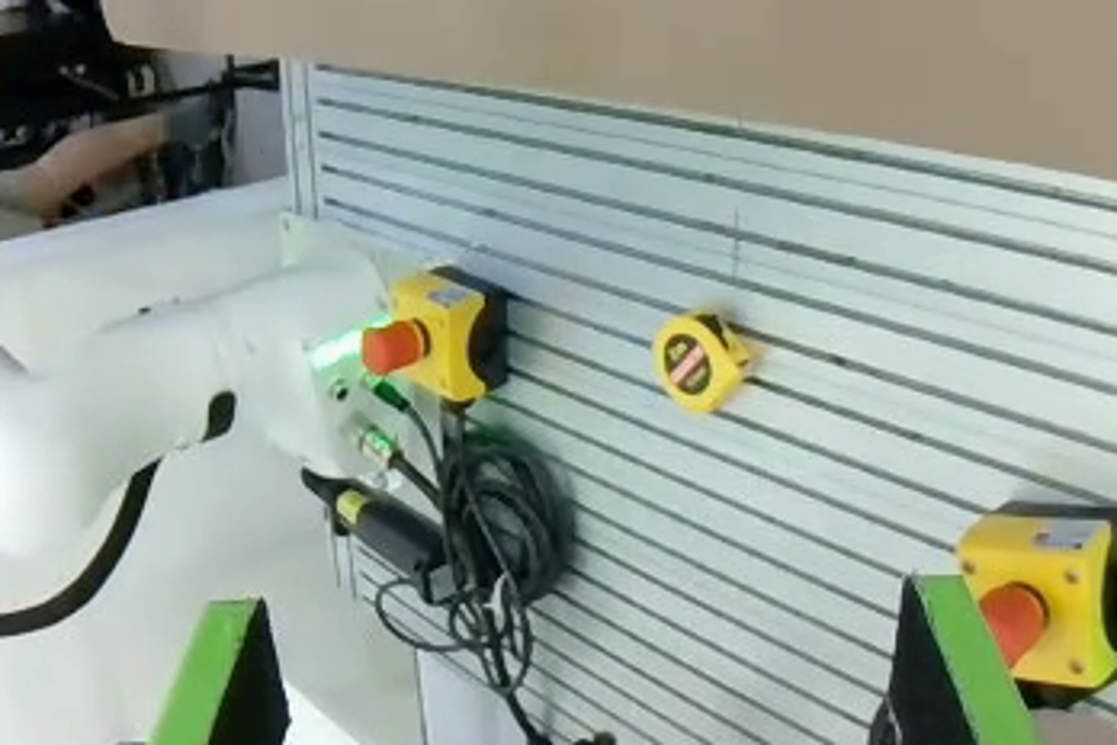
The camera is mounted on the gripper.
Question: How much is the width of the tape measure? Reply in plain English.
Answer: Around 61 millimeters across.

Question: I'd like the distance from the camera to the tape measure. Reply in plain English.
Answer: Close to 706 millimeters.

